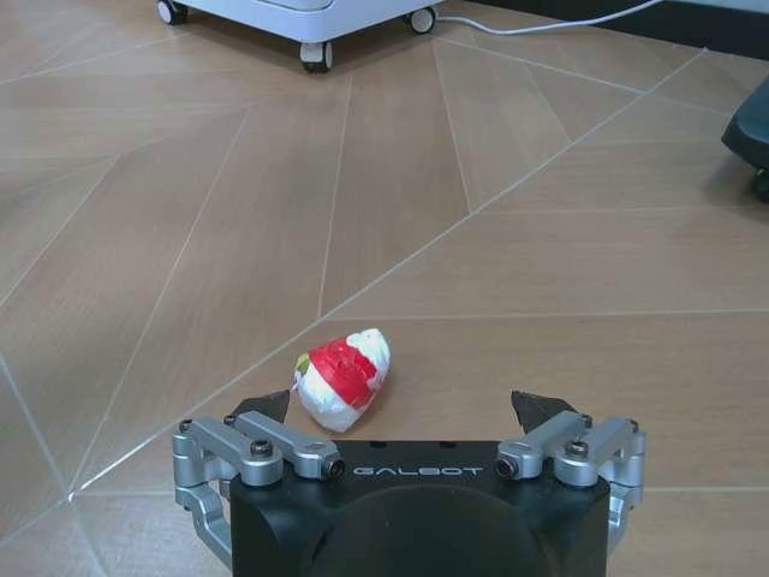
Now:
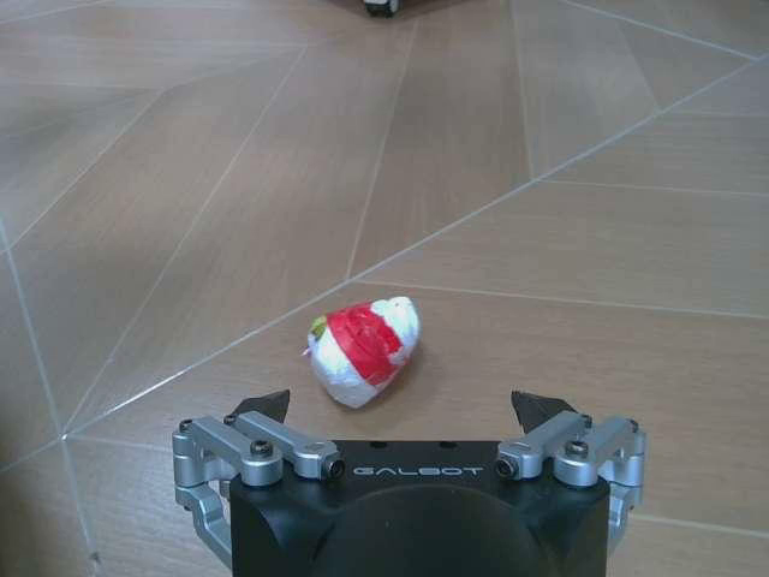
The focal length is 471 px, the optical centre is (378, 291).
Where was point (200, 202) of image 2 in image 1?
[170, 261]
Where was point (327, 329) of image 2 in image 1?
[310, 365]
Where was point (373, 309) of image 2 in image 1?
[348, 342]
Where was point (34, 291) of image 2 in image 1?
[18, 362]
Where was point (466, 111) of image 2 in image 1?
[406, 155]
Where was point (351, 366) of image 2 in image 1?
[335, 394]
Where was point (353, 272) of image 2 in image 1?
[323, 311]
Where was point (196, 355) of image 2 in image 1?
[188, 403]
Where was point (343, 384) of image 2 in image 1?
[330, 411]
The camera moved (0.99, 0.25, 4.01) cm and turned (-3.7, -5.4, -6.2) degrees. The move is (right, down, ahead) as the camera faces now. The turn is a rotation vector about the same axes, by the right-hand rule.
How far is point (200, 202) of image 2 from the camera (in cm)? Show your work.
Match in image 1: (170, 261)
Lens distortion: small
Without the rotation = (170, 261) rotated by (3.7, 5.4, 6.2) degrees = (226, 213)
Disparity in x = 226 - 200 = 26 px
Pixels from centre = 226 - 378 = -152 px
Depth = (focal length · move right - pixels from centre · move ahead) / disparity = (471 · 0.99 - (-152) · 4.01) / 26 = (466.29 - (-609.52)) / 26 = 1075.81 / 26 = 41.4 cm
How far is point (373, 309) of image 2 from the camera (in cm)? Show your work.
Match in image 1: (348, 342)
Lens distortion: small
Without the rotation = (348, 342) rotated by (3.7, 5.4, 6.2) degrees = (389, 310)
Disparity in x = 389 - 373 = 16 px
Pixels from centre = 389 - 378 = 11 px
Depth = (focal length · move right - pixels from centre · move ahead) / disparity = (471 · 0.99 - 11 · 4.01) / 16 = (466.29 - 44.11) / 16 = 422.18 / 16 = 26.4 cm
